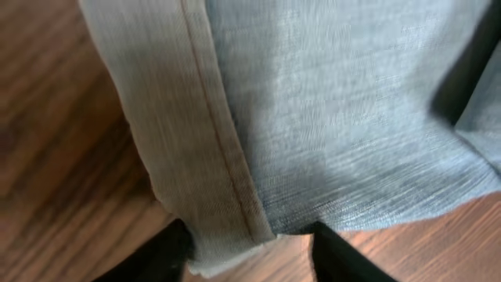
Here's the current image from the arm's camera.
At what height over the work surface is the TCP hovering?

The drop is 2.3 centimetres.

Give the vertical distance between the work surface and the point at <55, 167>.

It's 0.0 centimetres up.

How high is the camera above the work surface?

The camera is at 10.2 centimetres.

